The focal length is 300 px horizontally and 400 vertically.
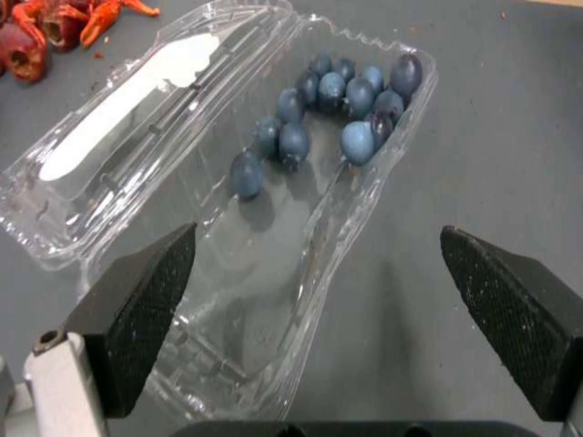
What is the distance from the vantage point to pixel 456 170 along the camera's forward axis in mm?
182

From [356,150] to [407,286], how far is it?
2.29 inches

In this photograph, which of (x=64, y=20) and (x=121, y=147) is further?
(x=64, y=20)

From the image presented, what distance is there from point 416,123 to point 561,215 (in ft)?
0.297

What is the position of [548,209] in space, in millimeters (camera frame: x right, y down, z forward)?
(148, -5, 168)

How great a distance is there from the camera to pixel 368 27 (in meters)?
0.267

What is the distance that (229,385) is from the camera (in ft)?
0.412

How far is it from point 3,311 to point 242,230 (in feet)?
0.390

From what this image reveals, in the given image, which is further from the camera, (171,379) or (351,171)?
(351,171)

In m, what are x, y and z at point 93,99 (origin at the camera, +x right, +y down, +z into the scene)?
(-0.143, -0.065, 0.208)

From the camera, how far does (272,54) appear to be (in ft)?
0.771

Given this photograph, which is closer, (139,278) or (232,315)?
(139,278)

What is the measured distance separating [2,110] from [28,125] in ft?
0.093

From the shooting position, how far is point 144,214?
0.551 ft

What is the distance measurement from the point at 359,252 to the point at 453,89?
141mm

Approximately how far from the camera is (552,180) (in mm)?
178

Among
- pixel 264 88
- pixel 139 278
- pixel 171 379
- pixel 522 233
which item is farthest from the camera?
pixel 264 88

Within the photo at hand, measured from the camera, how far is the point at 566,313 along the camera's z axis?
0.070 meters

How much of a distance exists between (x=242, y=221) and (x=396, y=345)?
9.2 centimetres

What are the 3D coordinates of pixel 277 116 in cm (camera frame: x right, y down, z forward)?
(-1.0, -5.4, 20.2)

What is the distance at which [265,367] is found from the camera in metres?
0.129

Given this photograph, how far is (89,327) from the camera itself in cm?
6.8

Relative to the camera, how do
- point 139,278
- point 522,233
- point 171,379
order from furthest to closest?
point 522,233, point 171,379, point 139,278
